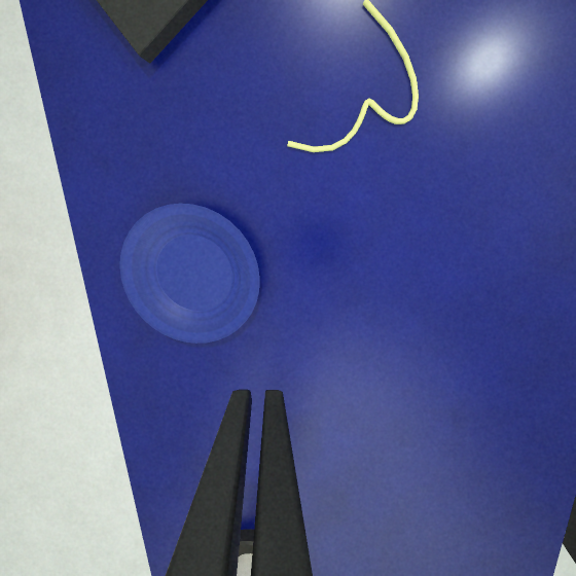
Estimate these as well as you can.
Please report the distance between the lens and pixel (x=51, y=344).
Approx. 59.0 inches.

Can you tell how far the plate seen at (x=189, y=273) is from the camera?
Approx. 14.4 inches.

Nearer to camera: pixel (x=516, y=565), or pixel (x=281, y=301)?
Pixel (x=281, y=301).

